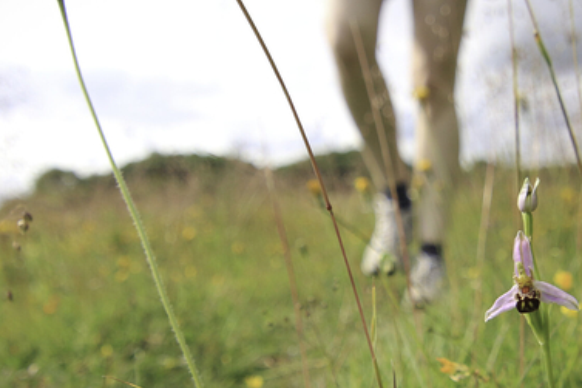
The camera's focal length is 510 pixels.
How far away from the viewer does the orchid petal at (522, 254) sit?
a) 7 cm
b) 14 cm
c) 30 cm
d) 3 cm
b
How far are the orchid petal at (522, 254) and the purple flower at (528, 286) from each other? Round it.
1 cm.
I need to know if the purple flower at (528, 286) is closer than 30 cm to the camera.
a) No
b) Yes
b
